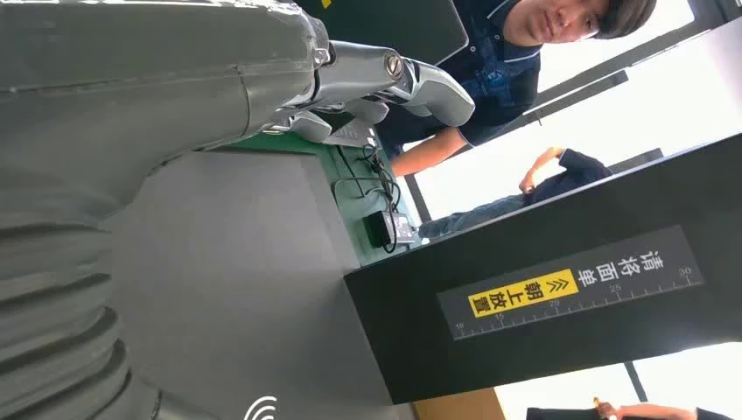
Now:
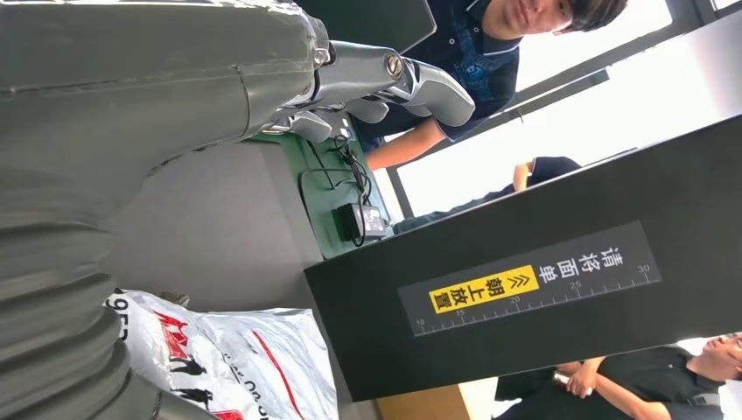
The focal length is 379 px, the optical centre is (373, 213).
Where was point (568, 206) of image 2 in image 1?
[606, 211]
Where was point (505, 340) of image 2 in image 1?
[545, 343]
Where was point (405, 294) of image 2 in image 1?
[444, 299]
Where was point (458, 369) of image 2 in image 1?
[498, 372]
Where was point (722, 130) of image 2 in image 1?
out of view
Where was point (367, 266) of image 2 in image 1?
[406, 272]
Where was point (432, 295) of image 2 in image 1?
[471, 299]
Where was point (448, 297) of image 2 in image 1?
[487, 301]
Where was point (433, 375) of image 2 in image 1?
[473, 378]
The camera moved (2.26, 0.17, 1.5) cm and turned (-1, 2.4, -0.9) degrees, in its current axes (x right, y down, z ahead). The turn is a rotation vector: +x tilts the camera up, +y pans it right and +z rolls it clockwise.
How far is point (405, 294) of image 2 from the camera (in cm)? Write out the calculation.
Same point in image 1: (444, 299)
Lens distortion: small
With the camera's turn undone = (444, 299) rotated by (1, -2.4, 0.9) degrees = (426, 292)
Shift in x = 426 − 405 = 21 px
Pixels from centre = 426 − 373 = 53 px
Depth = (focal length × move right − pixels from centre × move ahead) ÷ shift = (379 × 2.26 − 53 × 1.5) ÷ 21 = (856.54 − 79.5) ÷ 21 = 777.04 ÷ 21 = 37.0 cm
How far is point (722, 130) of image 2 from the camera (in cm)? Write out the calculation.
Same point in image 1: out of view, so can't triangulate
Estimated depth ≈ 26.5 cm
